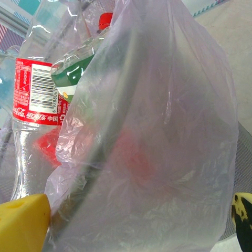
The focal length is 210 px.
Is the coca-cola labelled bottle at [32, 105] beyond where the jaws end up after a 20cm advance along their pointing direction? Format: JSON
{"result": false}
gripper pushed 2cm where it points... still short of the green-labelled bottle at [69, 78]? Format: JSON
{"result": true}
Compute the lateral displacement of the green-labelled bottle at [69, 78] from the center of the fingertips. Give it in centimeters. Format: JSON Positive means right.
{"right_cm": -3.8}
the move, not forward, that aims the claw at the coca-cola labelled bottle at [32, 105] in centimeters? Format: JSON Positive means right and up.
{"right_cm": -7.9, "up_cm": 2.0}
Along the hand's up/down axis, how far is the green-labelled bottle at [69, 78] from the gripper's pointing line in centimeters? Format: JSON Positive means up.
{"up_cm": 4.7}
